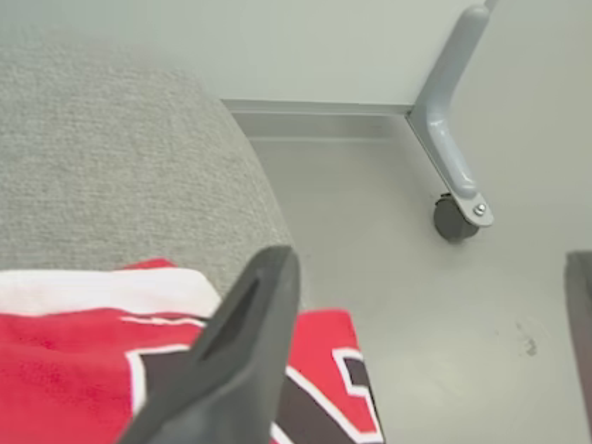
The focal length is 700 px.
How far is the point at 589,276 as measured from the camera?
0.304 ft

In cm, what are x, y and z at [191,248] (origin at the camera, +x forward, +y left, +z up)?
(31.0, 4.4, -1.1)

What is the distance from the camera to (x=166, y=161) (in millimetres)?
351

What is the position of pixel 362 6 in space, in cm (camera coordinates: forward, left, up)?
(77.0, -7.4, 24.0)

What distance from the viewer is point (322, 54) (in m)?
0.808

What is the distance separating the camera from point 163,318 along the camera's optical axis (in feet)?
0.756

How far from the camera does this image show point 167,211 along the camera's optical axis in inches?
12.78

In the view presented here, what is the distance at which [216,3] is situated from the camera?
2.336 feet

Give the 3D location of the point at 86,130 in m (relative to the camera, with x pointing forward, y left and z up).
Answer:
(0.347, 0.097, 0.043)

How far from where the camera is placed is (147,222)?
1.030 feet

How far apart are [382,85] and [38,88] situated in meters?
0.581

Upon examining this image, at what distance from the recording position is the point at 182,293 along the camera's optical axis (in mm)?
245

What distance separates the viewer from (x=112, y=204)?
12.38 inches
